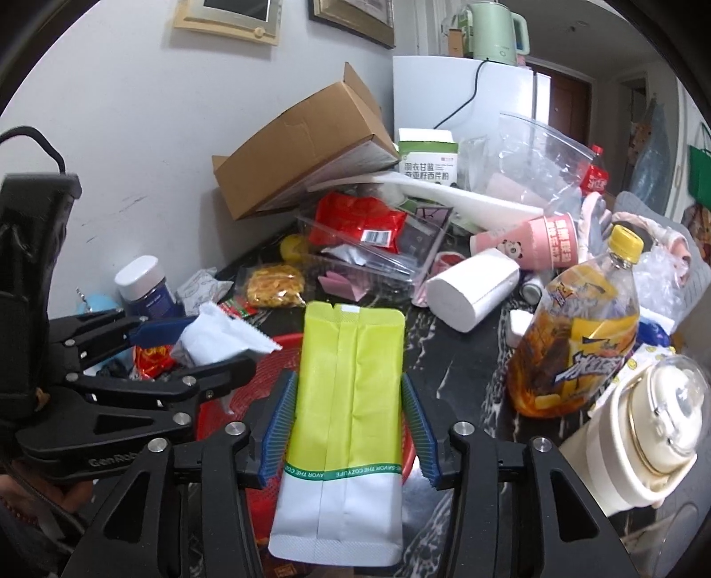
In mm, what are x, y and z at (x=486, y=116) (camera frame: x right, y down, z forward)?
(409, -562, 603)

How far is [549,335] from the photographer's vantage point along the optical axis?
0.178 m

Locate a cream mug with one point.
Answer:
(653, 436)

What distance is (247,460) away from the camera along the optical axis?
0.064 meters

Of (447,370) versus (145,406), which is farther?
(447,370)

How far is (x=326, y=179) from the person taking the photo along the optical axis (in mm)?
378

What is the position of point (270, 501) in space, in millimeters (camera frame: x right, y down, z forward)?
(-61, 150, 162)

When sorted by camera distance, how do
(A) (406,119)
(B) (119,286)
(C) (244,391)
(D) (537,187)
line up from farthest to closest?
1. (A) (406,119)
2. (D) (537,187)
3. (B) (119,286)
4. (C) (244,391)

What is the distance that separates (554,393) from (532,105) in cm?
82.6

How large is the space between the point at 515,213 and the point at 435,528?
376 millimetres

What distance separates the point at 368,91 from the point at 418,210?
22.5 centimetres

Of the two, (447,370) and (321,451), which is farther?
(447,370)

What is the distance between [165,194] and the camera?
1.080 feet

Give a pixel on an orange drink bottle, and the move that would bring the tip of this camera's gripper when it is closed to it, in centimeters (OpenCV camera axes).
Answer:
(578, 338), offset (16.6, -1.1, 1.8)

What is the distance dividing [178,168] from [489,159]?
558 mm

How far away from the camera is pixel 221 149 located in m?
0.387

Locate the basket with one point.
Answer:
(267,369)

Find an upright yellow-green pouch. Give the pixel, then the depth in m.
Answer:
[351, 347], 0.128 m

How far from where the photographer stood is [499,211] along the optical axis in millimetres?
357

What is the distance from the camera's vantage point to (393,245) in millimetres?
370

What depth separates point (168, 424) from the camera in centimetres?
7.9
